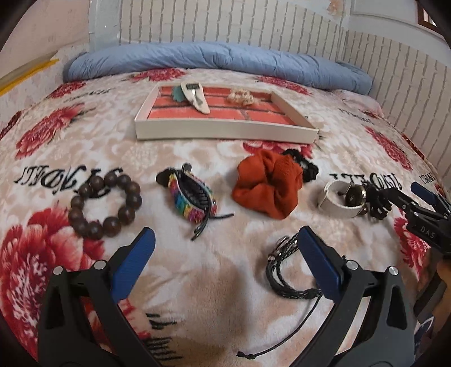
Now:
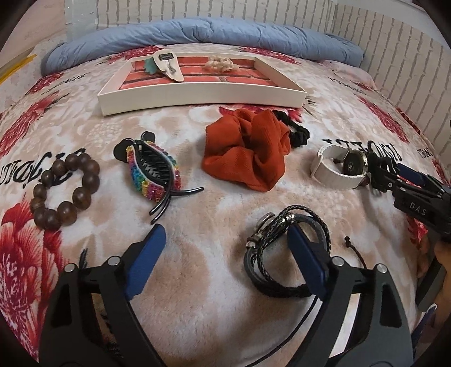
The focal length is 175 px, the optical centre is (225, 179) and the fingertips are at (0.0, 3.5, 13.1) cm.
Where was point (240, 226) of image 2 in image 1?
[262, 245]
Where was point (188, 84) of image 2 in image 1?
[217, 121]
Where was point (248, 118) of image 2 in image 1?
[270, 158]
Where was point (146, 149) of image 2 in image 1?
[186, 178]
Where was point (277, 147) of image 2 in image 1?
[293, 185]
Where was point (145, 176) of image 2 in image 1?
[189, 202]
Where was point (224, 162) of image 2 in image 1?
[252, 195]
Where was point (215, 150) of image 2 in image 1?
[244, 185]
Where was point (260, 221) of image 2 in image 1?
[279, 241]
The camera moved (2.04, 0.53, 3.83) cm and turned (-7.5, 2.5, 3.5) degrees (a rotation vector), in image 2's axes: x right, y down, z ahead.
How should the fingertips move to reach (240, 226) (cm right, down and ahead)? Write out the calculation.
Match in image 1: (262, 245)
Lens distortion: too large to triangulate
Depth by eye: about 12.5 cm
Right of the camera = (x - centre x) * depth / focal length = (240 - 225) * 12.5 / 175 = 1.1 cm
Down from the camera = (y - centre y) * depth / focal length = (226 - 179) * 12.5 / 175 = 3.4 cm
From the fingertips = (right, down, depth) - fingertips = (1.1, 3.4, 12.5) - (0.0, 3.5, 13.1) = (1.1, -0.1, -0.6) cm
If I closed now, would that point be between the fingertips? yes
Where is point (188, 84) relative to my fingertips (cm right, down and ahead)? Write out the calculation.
Match in image 1: (217, 121)
Lens distortion: too large to triangulate
Depth by eye: about 20.1 cm
Right of the camera: about -4.8 cm
Down from the camera: about -12.4 cm
From the fingertips = (right, down, depth) - fingertips = (-4.8, -12.4, 20.1) - (0.0, 3.5, 13.1) = (-4.8, -15.9, 7.0) cm
If I closed now, would that point be between the fingertips? no
